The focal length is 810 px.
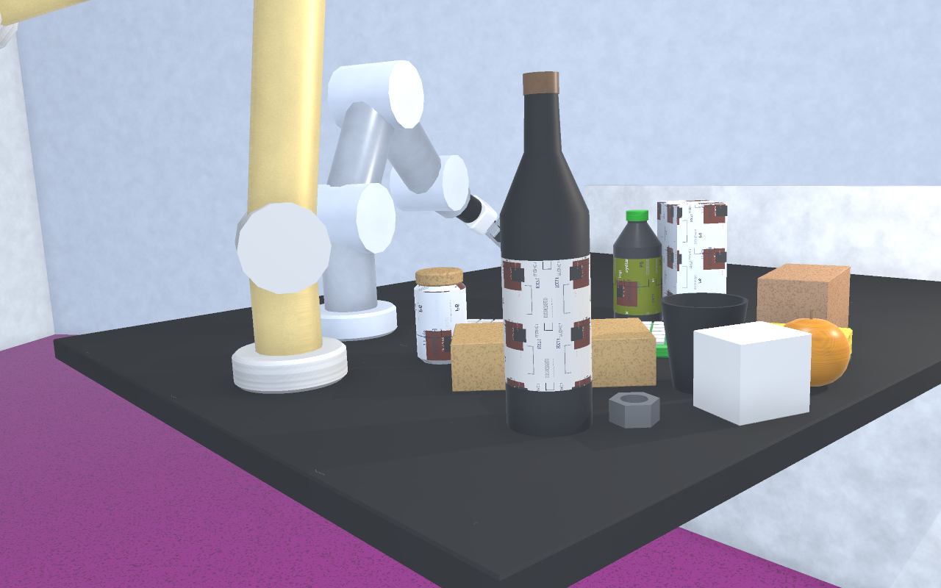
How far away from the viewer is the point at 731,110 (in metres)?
3.276

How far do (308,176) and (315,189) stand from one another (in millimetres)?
19

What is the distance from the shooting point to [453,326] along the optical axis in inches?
36.63

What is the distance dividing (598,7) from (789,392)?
114.80 inches

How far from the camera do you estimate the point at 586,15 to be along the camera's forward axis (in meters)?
3.346

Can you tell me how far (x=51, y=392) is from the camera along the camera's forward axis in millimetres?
3148

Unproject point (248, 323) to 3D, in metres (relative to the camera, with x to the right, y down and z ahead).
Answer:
(-0.334, 0.045, 1.224)

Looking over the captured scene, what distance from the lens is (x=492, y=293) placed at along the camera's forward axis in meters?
1.400

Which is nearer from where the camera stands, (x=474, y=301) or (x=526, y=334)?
(x=526, y=334)

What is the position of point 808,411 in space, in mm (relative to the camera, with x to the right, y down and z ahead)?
(299, 104, 721)

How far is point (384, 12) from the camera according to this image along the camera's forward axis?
354.5cm

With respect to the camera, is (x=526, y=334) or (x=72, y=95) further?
(x=72, y=95)

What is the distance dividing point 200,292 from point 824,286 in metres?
3.547

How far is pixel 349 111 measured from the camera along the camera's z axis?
1.129 m

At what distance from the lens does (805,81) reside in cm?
319.3

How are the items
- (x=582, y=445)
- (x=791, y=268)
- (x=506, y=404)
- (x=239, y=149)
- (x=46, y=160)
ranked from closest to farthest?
1. (x=582, y=445)
2. (x=506, y=404)
3. (x=791, y=268)
4. (x=239, y=149)
5. (x=46, y=160)

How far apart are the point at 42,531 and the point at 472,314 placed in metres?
1.351

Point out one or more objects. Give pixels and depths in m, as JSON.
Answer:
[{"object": "bottle", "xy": [637, 270], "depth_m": 1.086}]
